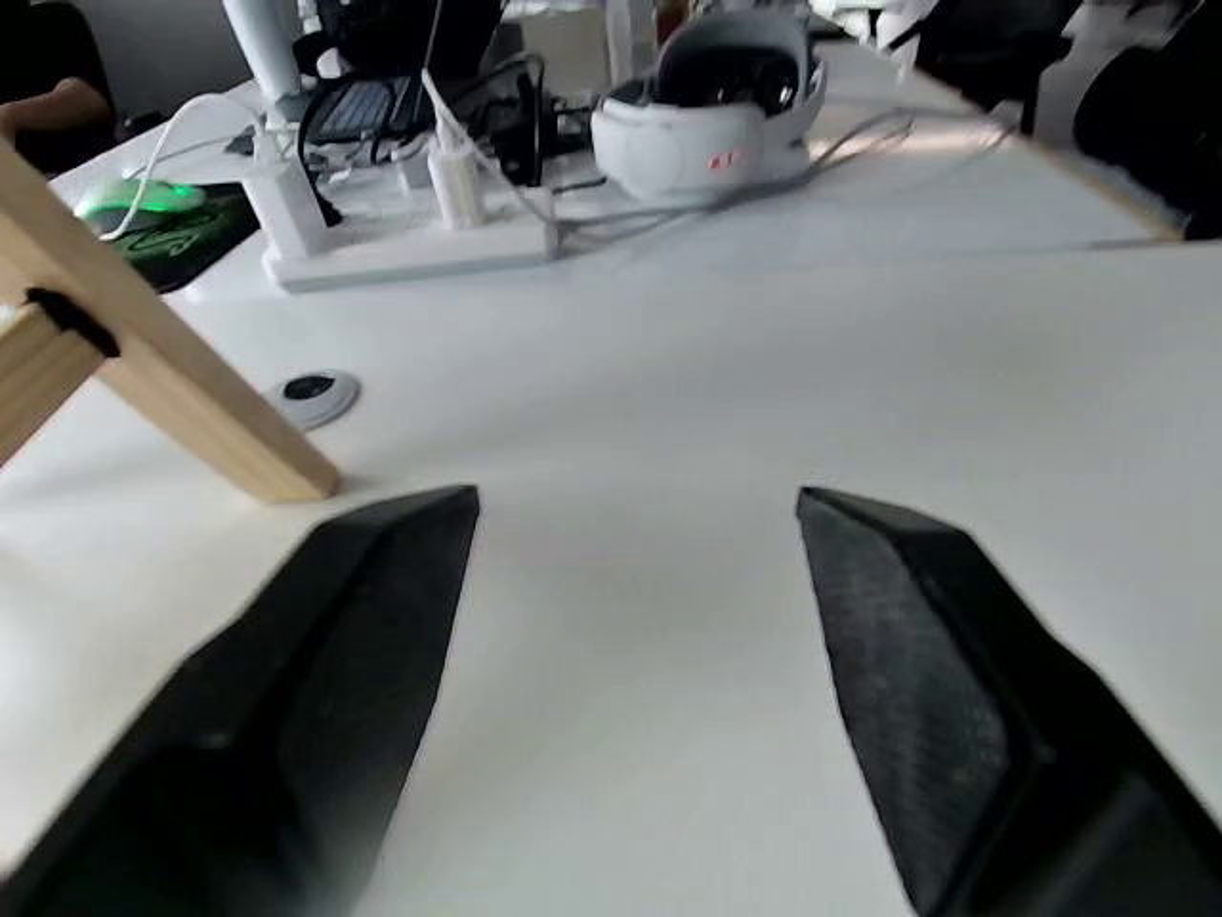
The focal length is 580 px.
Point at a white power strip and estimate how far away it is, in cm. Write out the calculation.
Location: (379, 247)
Edges: (263, 259), (546, 225)
Apparent size = sqrt((546 - 263)^2 + (259 - 225)^2) = 285 px
Physical size ≈ 21.4 cm
Depth = focal length * physical size / apparent size = 580 * 21.4 / 285 = 43.6 cm
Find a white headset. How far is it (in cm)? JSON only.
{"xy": [676, 138], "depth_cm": 46.2}
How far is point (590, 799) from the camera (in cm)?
17.4
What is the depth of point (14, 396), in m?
0.17
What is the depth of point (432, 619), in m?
0.08
